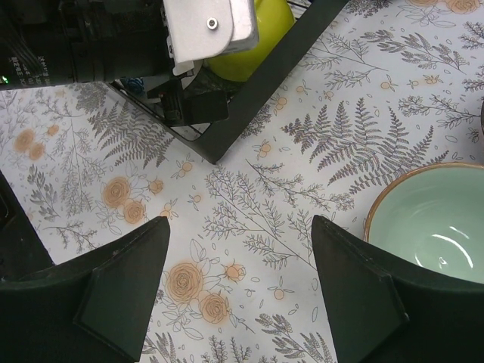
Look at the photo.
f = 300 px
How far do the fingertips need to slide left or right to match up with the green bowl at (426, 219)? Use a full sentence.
Relative to the jaws, the side-to-side position of the green bowl at (426, 219) is 14.7 cm right.

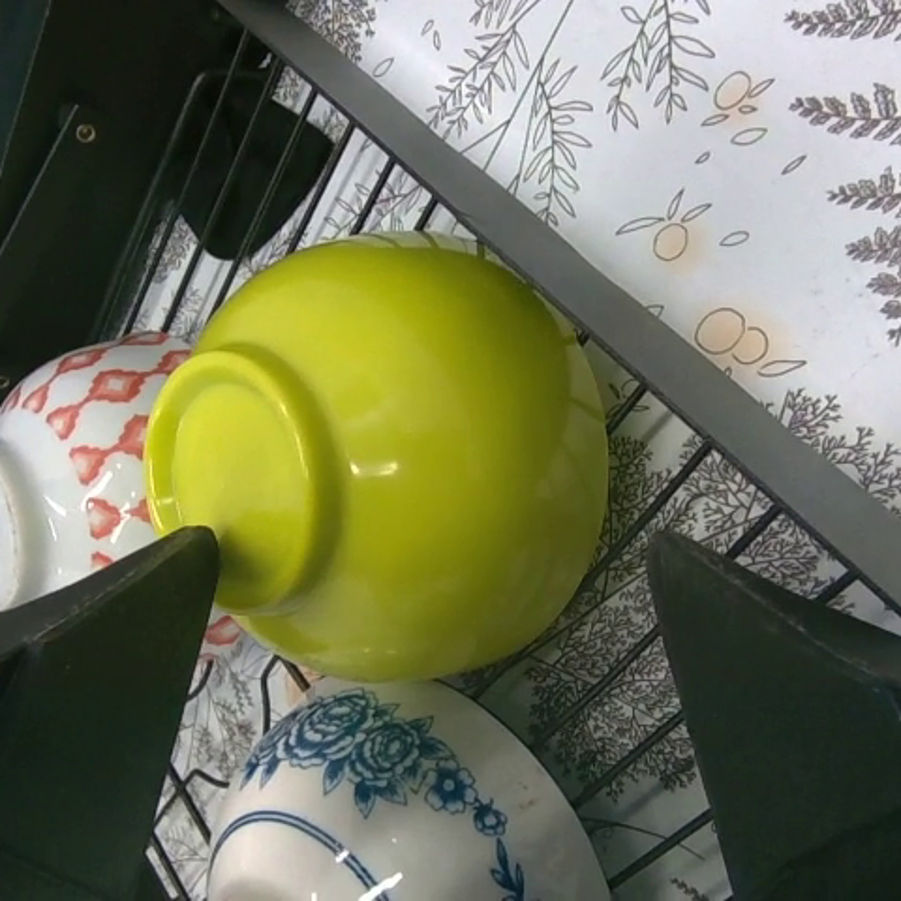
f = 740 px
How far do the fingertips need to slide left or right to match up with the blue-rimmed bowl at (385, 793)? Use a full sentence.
Relative to the jaws, the side-to-side position of the blue-rimmed bowl at (385, 793) is 1.0 cm left.

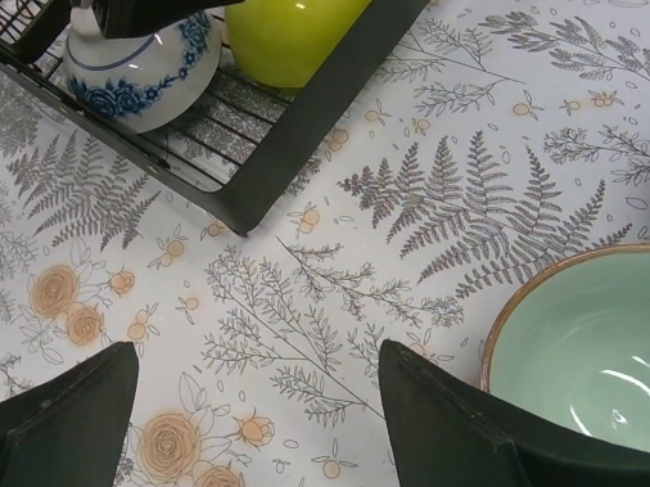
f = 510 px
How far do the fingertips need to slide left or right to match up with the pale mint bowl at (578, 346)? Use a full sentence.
Relative to the jaws, the side-to-side position of the pale mint bowl at (578, 346) is 14.5 cm right.

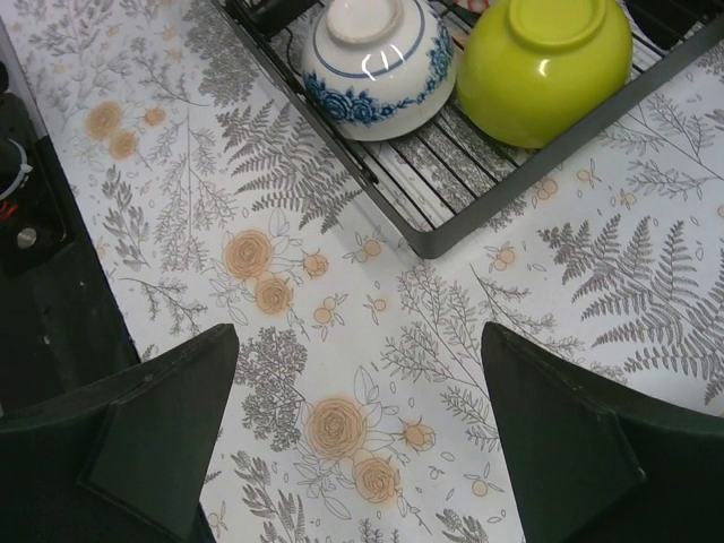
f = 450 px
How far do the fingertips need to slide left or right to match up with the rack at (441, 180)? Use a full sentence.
Relative to the jaws, the side-to-side position of the rack at (441, 180) is 5.9 cm right.

